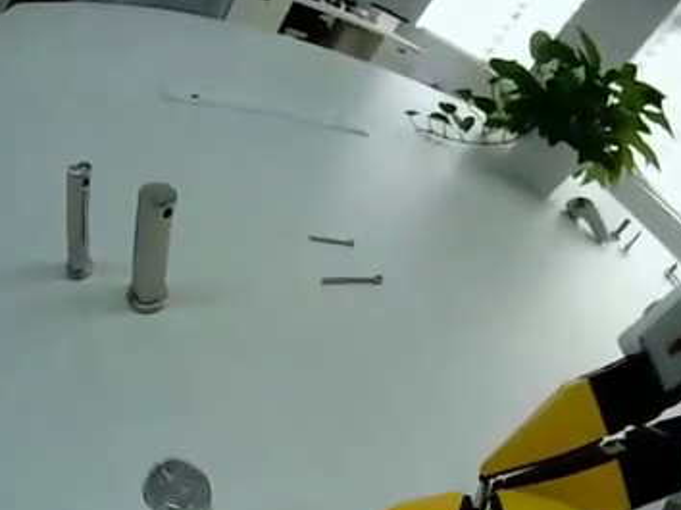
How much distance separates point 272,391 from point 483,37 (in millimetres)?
3737

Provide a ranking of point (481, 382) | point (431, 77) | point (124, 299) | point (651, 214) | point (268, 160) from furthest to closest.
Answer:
point (431, 77)
point (651, 214)
point (268, 160)
point (481, 382)
point (124, 299)

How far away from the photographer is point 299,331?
9.38 inches

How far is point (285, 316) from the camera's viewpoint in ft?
0.798

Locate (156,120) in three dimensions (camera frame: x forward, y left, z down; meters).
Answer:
(0.370, 0.195, -0.137)

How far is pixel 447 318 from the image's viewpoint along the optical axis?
11.98 inches

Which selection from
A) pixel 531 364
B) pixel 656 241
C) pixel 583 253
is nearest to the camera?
pixel 531 364

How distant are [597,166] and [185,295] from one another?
0.901m

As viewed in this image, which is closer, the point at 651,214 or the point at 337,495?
the point at 337,495

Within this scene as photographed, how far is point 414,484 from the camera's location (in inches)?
7.09

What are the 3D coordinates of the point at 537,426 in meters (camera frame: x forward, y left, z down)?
(0.108, -0.060, 0.053)

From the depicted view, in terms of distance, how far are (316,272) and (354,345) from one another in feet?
0.212

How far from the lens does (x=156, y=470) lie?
0.090 meters

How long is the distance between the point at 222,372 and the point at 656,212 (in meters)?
2.422

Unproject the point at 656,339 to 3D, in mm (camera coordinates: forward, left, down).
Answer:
(96, -96, 24)

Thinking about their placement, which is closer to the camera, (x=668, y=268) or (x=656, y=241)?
(x=668, y=268)

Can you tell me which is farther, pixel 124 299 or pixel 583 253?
pixel 583 253

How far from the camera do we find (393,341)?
0.858 feet

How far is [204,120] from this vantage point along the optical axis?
408 mm

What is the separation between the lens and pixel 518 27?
2.816 m

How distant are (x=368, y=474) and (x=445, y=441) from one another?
0.185 feet

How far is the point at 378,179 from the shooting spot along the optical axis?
0.461m

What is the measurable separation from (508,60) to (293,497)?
81.4cm
